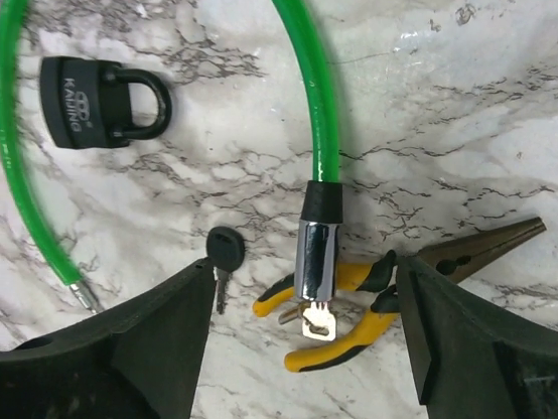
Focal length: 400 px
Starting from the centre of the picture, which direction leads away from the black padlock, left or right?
right

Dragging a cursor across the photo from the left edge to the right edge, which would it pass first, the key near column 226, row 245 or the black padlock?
the black padlock

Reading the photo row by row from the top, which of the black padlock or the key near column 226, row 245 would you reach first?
the black padlock

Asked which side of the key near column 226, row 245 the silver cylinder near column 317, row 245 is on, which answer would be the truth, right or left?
right

